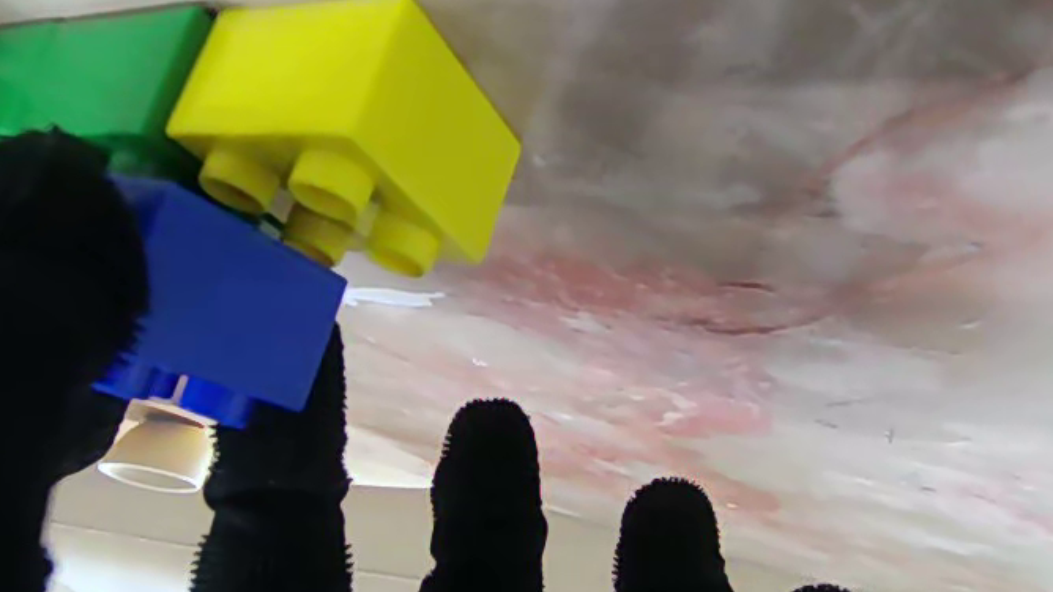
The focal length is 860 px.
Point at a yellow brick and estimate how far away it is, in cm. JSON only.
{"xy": [334, 107], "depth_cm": 9.8}
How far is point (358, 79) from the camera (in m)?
0.098
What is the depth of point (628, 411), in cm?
25.0
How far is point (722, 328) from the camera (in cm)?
17.0
